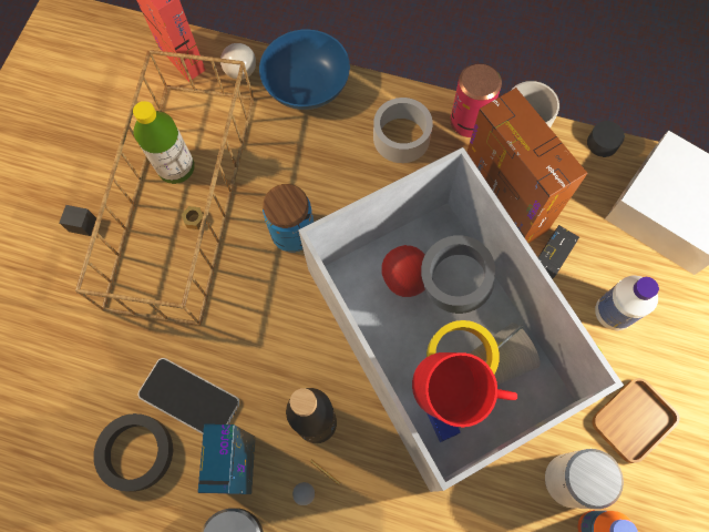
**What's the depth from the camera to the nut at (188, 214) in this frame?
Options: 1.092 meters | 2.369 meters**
1.092 meters

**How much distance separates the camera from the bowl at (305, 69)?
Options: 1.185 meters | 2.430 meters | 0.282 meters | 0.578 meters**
1.185 meters

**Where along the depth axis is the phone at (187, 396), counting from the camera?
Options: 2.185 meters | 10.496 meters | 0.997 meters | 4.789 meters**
0.997 meters

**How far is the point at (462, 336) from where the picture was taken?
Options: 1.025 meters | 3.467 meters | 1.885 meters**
1.025 meters

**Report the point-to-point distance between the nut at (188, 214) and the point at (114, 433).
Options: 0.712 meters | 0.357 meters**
0.357 meters

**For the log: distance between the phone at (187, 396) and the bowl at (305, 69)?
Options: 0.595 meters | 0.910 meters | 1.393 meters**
0.595 meters

